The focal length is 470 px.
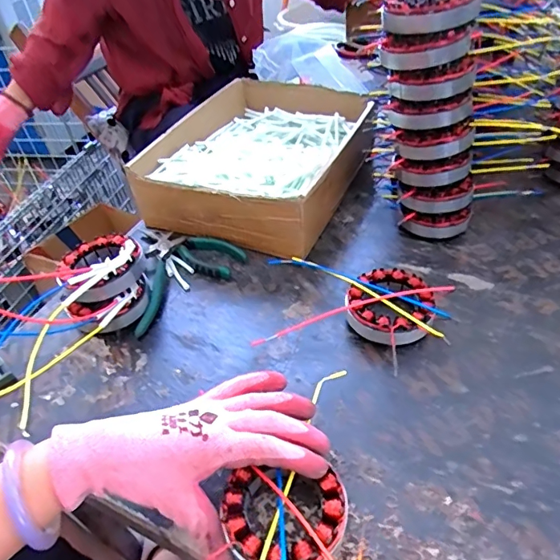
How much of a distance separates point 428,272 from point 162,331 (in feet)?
0.987

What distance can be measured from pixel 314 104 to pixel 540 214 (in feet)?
1.220

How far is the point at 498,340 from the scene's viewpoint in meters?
0.450

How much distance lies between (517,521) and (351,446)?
0.415 ft

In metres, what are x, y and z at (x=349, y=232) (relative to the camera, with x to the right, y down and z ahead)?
(0.089, -0.061, 0.595)

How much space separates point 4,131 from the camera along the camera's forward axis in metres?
0.971

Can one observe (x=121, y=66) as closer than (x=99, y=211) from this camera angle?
Yes

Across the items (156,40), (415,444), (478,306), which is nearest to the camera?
(415,444)

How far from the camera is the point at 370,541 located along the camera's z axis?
1.077 feet

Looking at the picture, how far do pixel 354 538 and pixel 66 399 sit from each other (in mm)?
284

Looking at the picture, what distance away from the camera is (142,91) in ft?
3.382

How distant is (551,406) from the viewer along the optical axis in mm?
393

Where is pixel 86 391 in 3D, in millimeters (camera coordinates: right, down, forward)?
(-183, 106, 441)

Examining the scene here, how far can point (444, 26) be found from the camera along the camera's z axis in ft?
1.422

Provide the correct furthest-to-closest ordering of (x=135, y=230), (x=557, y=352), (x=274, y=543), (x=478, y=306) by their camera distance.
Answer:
(x=135, y=230) → (x=478, y=306) → (x=557, y=352) → (x=274, y=543)

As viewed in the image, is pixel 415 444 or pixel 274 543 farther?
pixel 415 444

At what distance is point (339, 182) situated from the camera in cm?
60.3

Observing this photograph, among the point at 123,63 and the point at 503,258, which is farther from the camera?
the point at 123,63

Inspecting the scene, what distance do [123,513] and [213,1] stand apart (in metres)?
0.961

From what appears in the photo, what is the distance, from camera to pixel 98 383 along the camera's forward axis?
445mm

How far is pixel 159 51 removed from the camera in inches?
38.70

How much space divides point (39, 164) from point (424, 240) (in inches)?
50.72

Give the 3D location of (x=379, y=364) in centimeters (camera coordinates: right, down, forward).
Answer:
(9.5, 8.0, 44.2)
